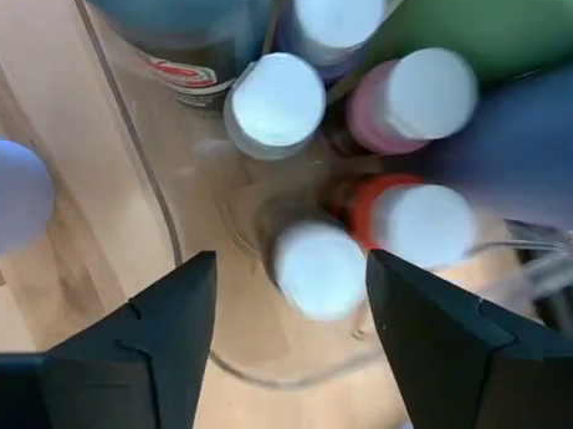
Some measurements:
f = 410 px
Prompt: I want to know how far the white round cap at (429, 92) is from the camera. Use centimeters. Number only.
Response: 12

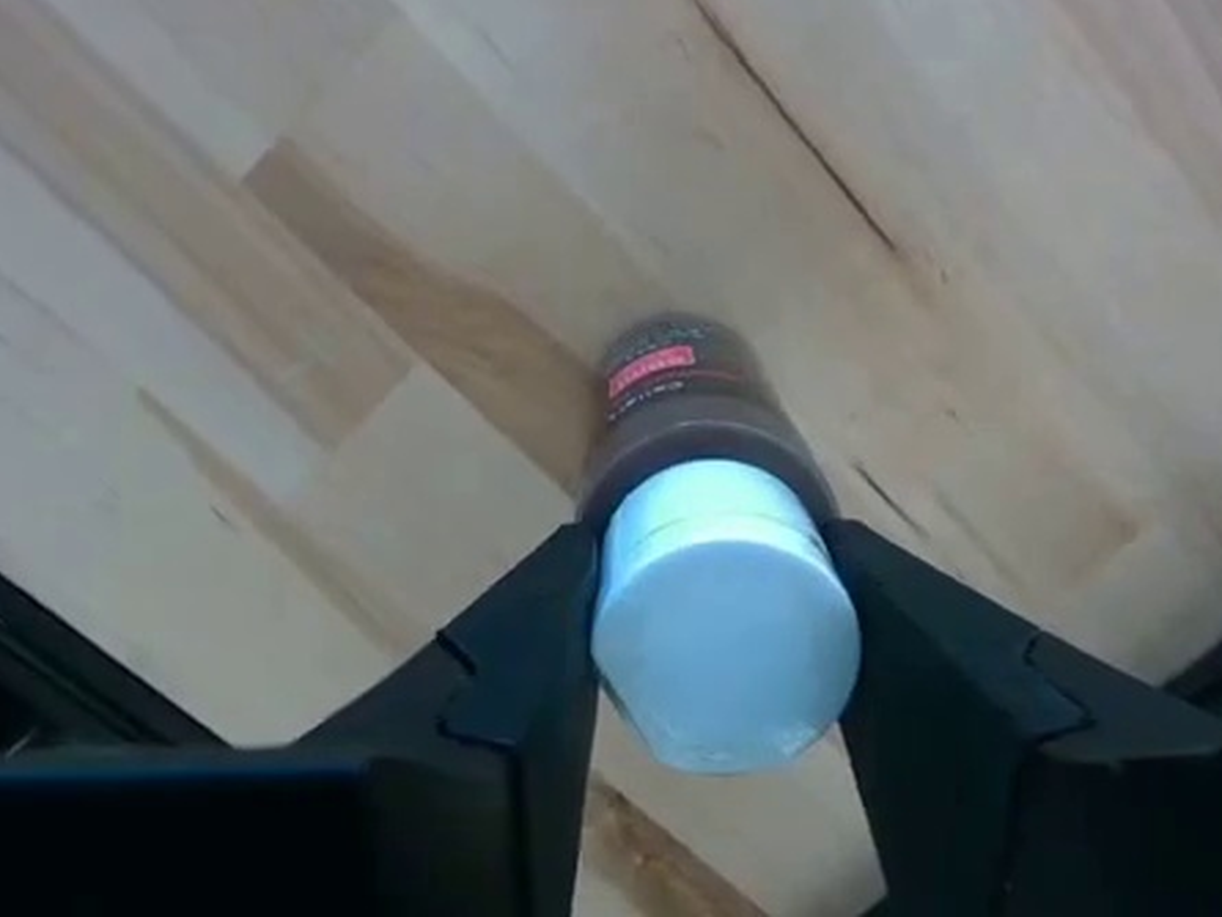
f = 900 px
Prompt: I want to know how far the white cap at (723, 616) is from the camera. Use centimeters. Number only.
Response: 9

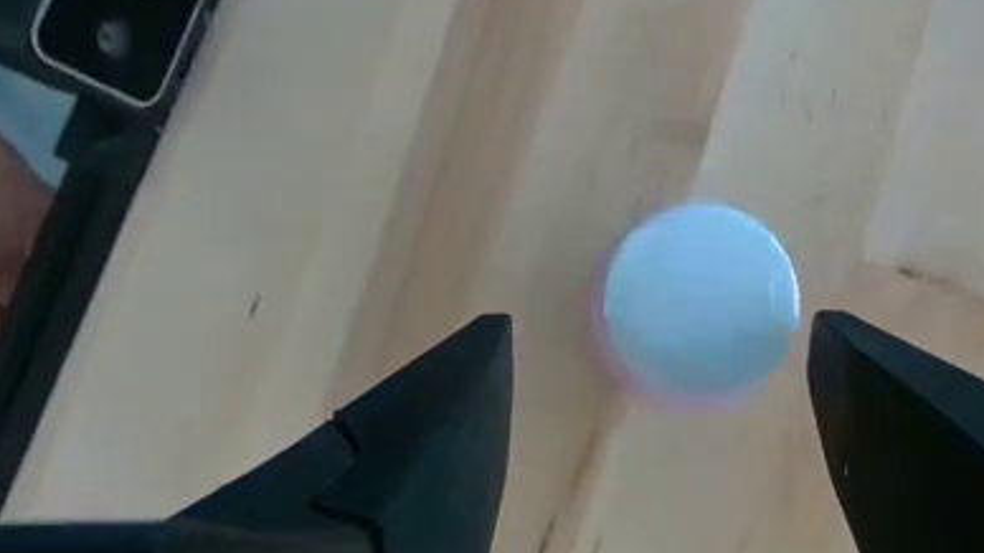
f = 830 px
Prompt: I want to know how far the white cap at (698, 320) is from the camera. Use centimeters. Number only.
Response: 11

